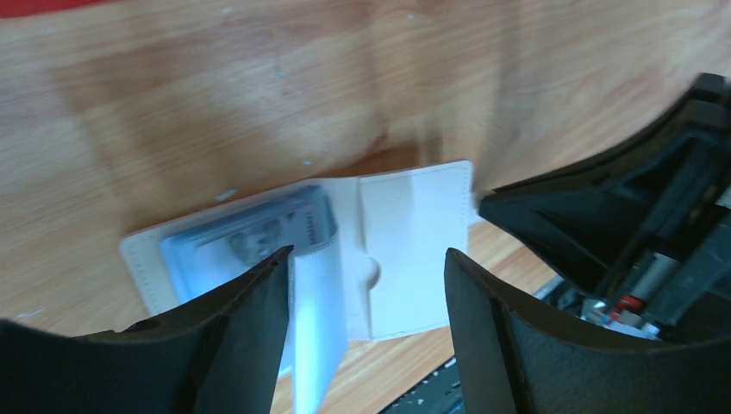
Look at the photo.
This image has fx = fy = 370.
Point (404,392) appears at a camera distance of 29 cm.
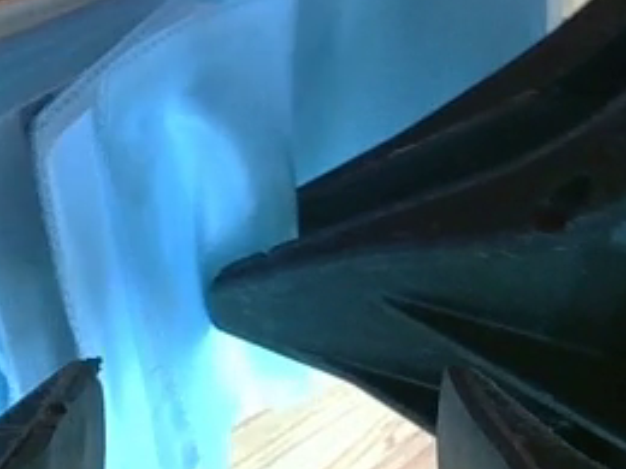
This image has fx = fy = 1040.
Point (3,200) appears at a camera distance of 15 cm.
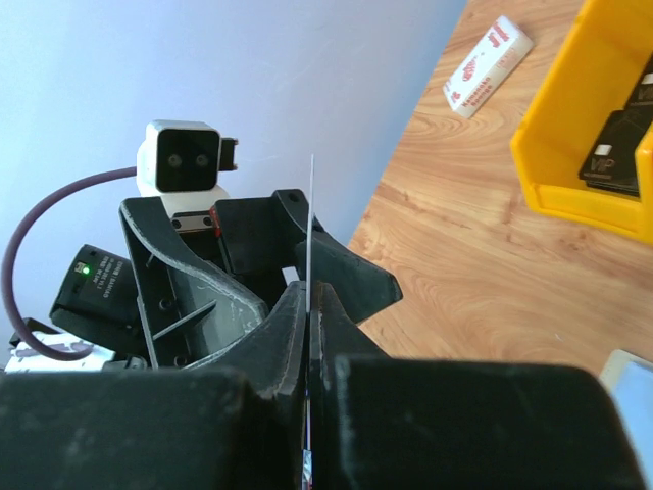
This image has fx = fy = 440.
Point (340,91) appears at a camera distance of 74 cm.
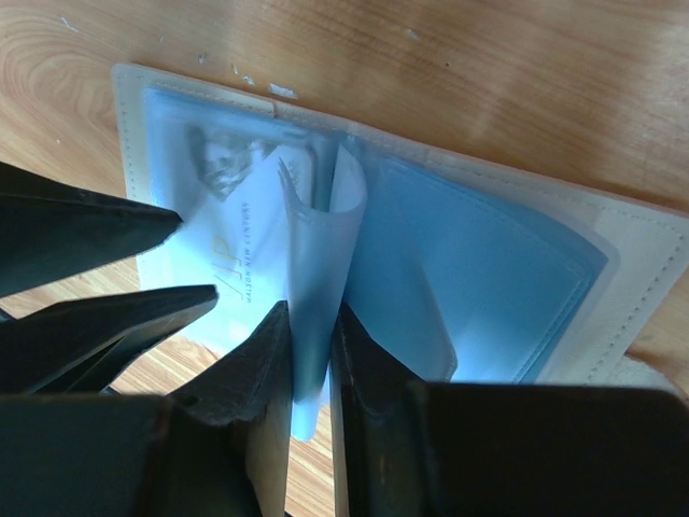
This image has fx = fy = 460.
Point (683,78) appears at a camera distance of 9 cm.
